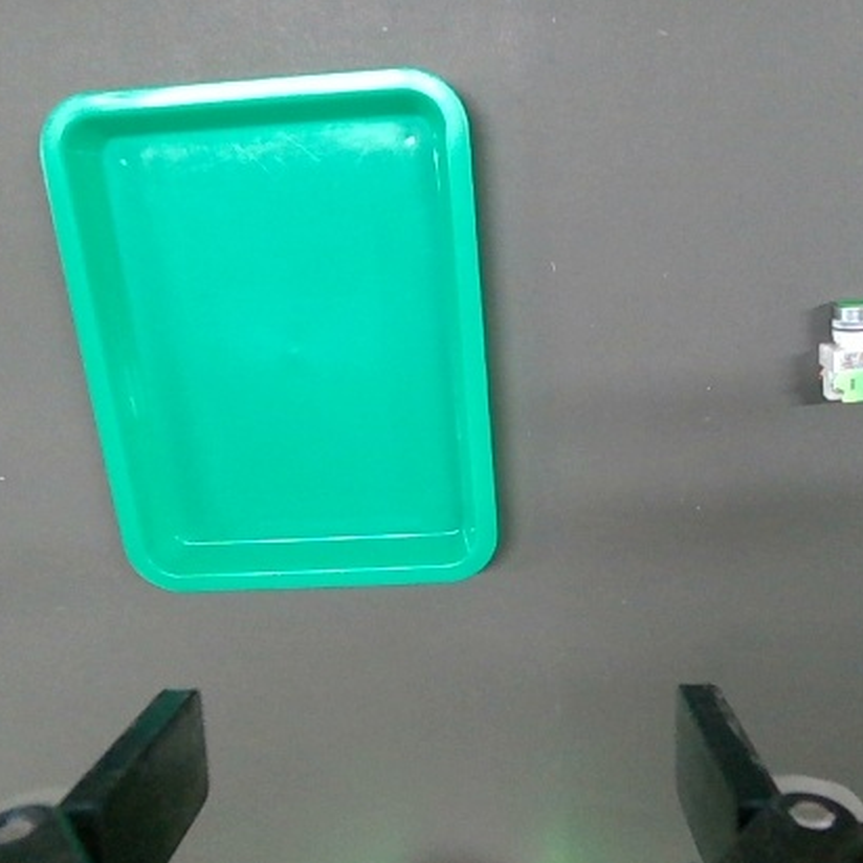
1. Along the gripper's axis, how far is the green tray at (267, 235) ahead of the jaws?
15.1 inches
2. In this wrist-cam shot, is the green tray at (267, 235) on the left or the right side of the fingers?
left
